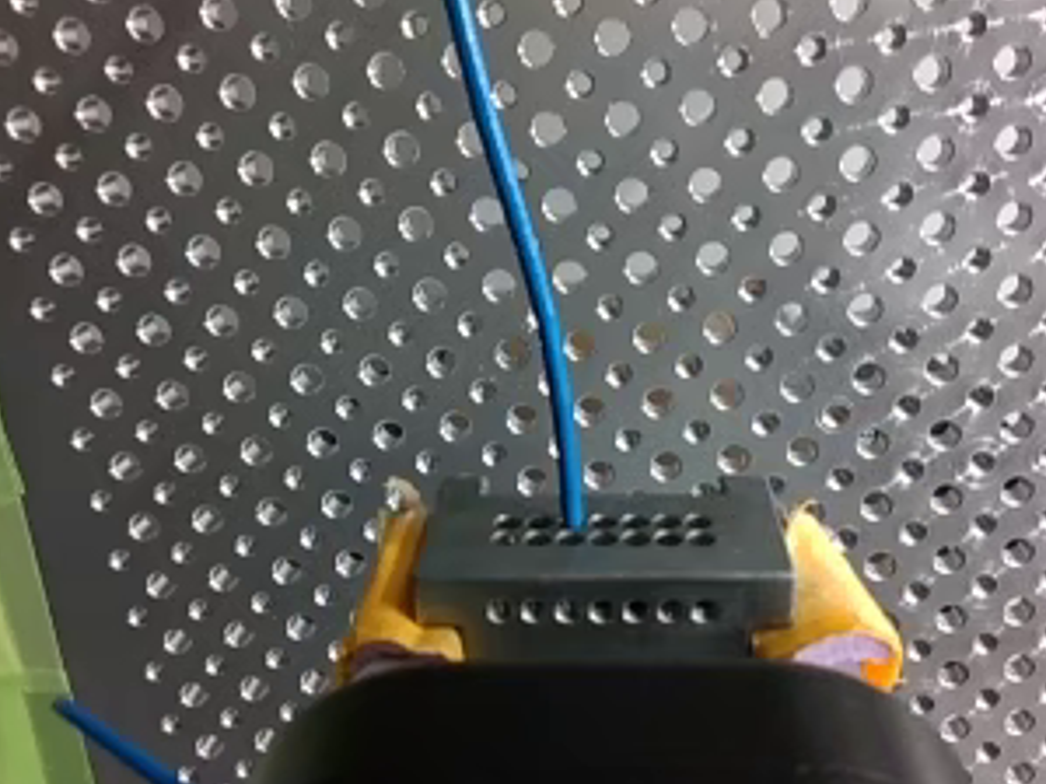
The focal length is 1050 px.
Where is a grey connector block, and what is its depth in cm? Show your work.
Position in the image: (655, 586)
Opposite edges: (418, 570), (788, 570)
Apparent size = 788 − 418 = 370 px
Physical size ≈ 4.0 cm
Depth = focal length × physical size / apparent size = 1050 × 4.0 / 370 = 11.4 cm
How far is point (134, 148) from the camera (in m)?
0.288
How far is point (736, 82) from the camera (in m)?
0.275
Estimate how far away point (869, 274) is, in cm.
29.0
